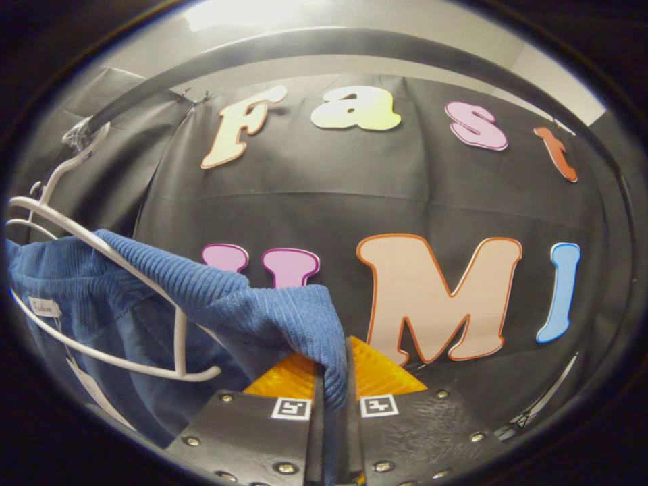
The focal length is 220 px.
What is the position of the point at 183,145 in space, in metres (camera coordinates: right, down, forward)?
(-0.548, -0.432, 0.624)

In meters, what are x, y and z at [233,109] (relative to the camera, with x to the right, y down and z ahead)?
(-0.355, -0.586, 0.621)

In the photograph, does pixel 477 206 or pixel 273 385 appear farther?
pixel 477 206

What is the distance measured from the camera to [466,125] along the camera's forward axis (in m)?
0.455

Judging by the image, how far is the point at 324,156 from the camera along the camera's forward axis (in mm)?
472

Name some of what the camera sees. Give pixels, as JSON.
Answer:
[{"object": "white hanger", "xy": [87, 236]}, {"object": "curved rail", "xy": [331, 50]}]

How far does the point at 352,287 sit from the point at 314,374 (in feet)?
1.011

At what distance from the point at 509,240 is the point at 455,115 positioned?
478 millimetres

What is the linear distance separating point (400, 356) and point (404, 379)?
339 mm

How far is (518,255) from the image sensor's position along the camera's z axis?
1.051 feet

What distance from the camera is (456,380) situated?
0.312 meters

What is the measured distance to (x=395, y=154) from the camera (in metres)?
0.442

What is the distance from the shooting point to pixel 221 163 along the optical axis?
0.541 metres

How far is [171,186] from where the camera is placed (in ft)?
1.839

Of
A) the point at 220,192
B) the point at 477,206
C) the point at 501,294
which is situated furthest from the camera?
the point at 220,192

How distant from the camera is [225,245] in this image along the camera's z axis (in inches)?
18.30

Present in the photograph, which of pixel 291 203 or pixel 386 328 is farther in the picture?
pixel 291 203

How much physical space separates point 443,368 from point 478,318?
0.140 m
